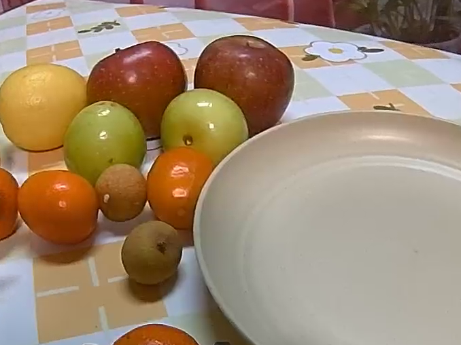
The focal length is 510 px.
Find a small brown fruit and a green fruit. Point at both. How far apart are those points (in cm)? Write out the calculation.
Small brown fruit: pixel (120, 185), depth: about 24.5 cm
Green fruit: pixel (105, 136), depth: about 25.9 cm
Offset in the image plane: about 2.9 cm
Depth offset = 25.9 - 24.5 = 1.4 cm
Distance = sqrt(offset in the image plane^2 + depth offset^2) = sqrt(2.9^2 + 1.4^2) = 3.2 cm
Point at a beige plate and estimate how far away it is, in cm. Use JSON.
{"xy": [370, 246], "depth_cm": 22.1}
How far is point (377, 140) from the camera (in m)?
0.267
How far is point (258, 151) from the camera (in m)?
0.258
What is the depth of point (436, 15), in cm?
99.8
